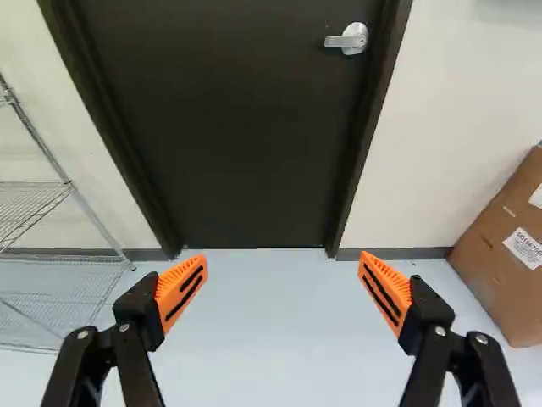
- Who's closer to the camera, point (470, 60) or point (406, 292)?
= point (406, 292)
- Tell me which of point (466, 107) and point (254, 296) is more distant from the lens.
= point (254, 296)
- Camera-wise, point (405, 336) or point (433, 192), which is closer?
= point (405, 336)
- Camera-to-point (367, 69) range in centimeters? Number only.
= 65.6
